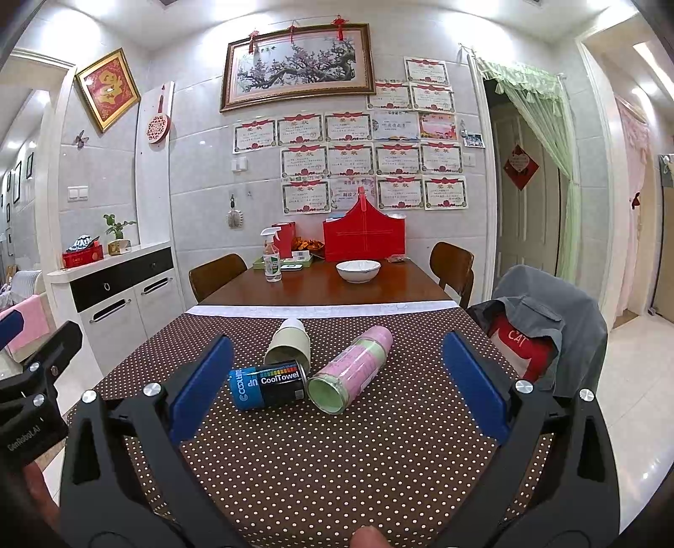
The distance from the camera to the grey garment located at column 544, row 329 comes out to 0.5m.
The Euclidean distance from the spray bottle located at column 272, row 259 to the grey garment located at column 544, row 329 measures 1.0m.
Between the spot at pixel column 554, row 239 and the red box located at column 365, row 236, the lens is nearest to the red box located at column 365, row 236.
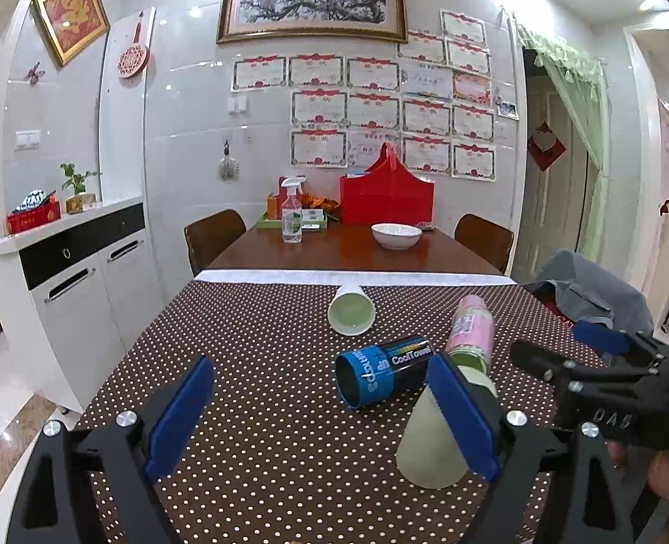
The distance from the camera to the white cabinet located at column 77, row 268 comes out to 0.9m.
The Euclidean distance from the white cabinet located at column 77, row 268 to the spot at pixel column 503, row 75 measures 2.3m.
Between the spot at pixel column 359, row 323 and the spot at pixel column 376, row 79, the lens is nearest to the spot at pixel column 359, row 323.
